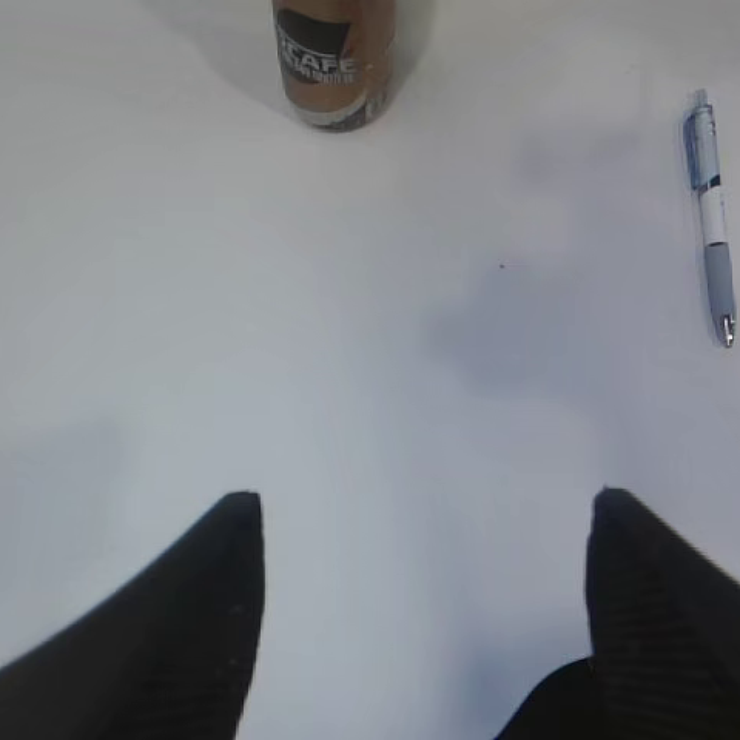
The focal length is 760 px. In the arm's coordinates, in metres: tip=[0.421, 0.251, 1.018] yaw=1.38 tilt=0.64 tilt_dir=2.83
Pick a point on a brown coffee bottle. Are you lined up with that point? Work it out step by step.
Brown coffee bottle: pixel (335, 42)
Where the gripper would land if lowered straight down: (369, 548)
Offset right in the image ≈ -0.024 m
Offset up in the image ≈ 0.215 m
Image right, in the arm's axes = (cos(yaw), sin(yaw)) = (cos(1.38), sin(1.38)) = (0.190, 0.982)
Image up, in the arm's axes = (-sin(yaw), cos(yaw)) = (-0.982, 0.190)
Move = offset right * image right + offset up * image up = -0.024 * (0.190, 0.982) + 0.215 * (-0.982, 0.190) = (-0.216, 0.017) m
Target = tip + move = (0.421, 0.251) + (-0.216, 0.017) = (0.205, 0.268) m
Distance to move = sqrt((-0.216)^2 + 0.017^2) = 0.217 m
Lined up (within 0.02 m)? 0.217 >= 0.02, so no
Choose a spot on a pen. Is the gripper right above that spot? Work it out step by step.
Pen: pixel (700, 127)
Where the gripper would land if lowered straight down: (369, 548)
Offset right in the image ≈ 0.175 m
Offset up in the image ≈ 0.226 m
Image right, in the arm's axes = (cos(yaw), sin(yaw)) = (cos(1.38), sin(1.38)) = (0.190, 0.982)
Image up, in the arm's axes = (-sin(yaw), cos(yaw)) = (-0.982, 0.190)
Move = offset right * image right + offset up * image up = 0.175 * (0.190, 0.982) + 0.226 * (-0.982, 0.190) = (-0.189, 0.215) m
Target = tip + move = (0.421, 0.251) + (-0.189, 0.215) = (0.232, 0.466) m
Distance to move = sqrt((-0.189)^2 + 0.215^2) = 0.286 m
Lined up (within 0.02 m)? 0.286 >= 0.02, so no
